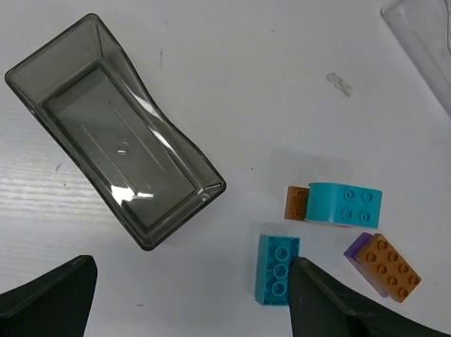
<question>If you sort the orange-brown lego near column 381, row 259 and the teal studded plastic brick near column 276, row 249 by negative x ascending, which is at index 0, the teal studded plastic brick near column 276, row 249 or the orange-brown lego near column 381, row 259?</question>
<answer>the orange-brown lego</answer>
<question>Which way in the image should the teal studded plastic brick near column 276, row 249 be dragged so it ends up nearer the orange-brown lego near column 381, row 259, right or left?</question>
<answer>right</answer>
